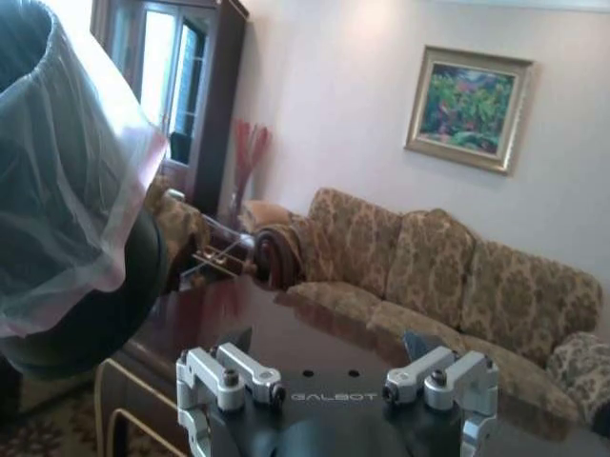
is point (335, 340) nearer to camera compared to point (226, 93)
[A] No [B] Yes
B
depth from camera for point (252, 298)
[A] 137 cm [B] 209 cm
A
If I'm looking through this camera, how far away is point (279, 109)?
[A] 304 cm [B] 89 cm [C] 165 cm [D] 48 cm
A
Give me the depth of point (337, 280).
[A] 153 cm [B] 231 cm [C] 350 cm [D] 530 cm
B
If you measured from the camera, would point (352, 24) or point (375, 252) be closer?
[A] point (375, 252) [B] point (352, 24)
A
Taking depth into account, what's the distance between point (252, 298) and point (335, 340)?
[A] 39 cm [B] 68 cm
A
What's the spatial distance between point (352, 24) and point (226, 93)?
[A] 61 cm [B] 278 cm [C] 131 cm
C
